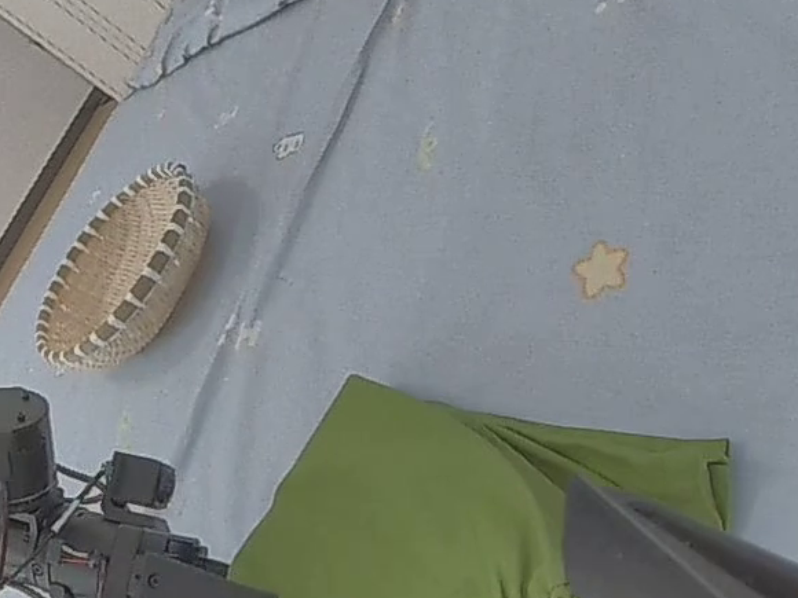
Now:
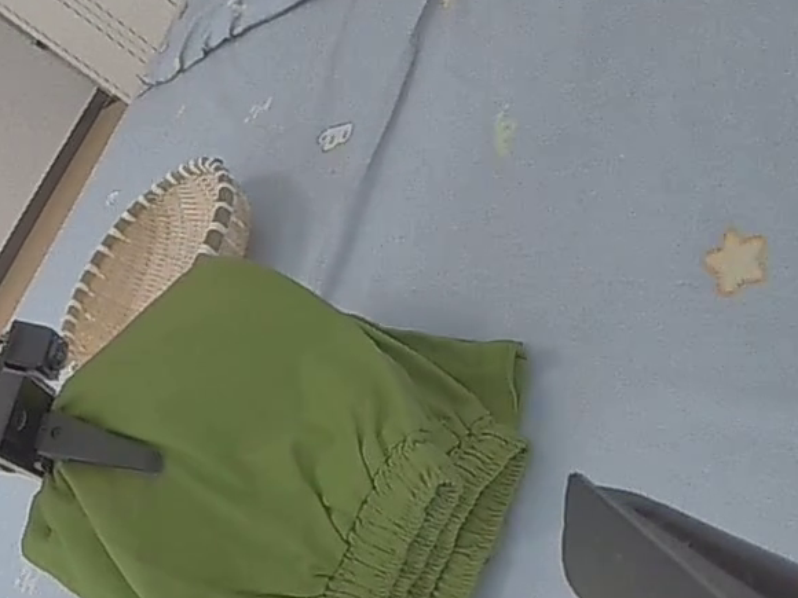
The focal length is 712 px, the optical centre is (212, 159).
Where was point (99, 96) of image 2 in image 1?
[95, 94]
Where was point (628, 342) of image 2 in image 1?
[504, 338]
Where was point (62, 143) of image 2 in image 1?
[60, 138]
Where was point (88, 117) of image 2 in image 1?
[85, 114]
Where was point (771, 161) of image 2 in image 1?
[641, 181]
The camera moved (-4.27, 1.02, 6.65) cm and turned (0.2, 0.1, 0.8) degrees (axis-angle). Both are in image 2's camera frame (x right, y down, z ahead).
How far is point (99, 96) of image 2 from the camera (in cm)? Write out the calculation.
Match in image 1: (95, 94)
Lens distortion: small
With the camera's turn undone = (95, 94) rotated by (-0.2, -0.1, -0.8) degrees = (93, 98)
Disparity in x = 93 − 99 = -6 px, too small to triangulate
Estimated depth ≈ 416.8 cm
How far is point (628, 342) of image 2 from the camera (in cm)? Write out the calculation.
Match in image 1: (504, 338)
Lens distortion: too large to triangulate
Estimated depth ≈ 34.0 cm
